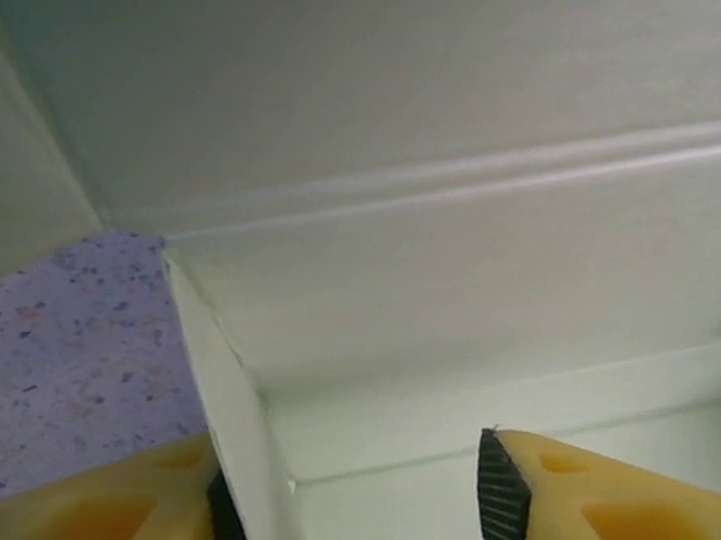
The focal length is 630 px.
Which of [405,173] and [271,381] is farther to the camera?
[271,381]

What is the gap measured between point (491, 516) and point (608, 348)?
0.052m

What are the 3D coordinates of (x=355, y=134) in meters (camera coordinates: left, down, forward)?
(0.000, -0.013, 0.058)

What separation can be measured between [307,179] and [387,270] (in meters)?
0.022

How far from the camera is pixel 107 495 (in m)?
0.072

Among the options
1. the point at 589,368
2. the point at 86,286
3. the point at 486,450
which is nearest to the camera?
the point at 486,450

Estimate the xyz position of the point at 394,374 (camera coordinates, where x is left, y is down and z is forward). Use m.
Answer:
(-0.006, 0.018, 0.113)

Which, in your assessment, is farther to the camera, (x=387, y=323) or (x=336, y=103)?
(x=387, y=323)

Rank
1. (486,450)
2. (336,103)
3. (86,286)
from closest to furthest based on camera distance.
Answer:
(336,103) < (486,450) < (86,286)

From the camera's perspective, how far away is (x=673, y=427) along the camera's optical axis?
0.181 m

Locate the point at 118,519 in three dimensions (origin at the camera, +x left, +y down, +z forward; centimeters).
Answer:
(2.8, 2.8, 7.3)

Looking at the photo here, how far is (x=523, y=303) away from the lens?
97 millimetres

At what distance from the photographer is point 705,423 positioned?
0.182 metres

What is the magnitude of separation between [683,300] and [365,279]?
2.49 inches

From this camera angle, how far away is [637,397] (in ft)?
0.536

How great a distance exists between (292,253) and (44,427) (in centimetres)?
12.7

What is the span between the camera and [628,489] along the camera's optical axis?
7.2cm

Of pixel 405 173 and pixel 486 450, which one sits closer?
pixel 405 173

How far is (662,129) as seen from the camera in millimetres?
65

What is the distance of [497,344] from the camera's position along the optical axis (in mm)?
111

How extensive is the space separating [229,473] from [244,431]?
0.018m

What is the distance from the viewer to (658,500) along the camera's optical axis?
0.229ft
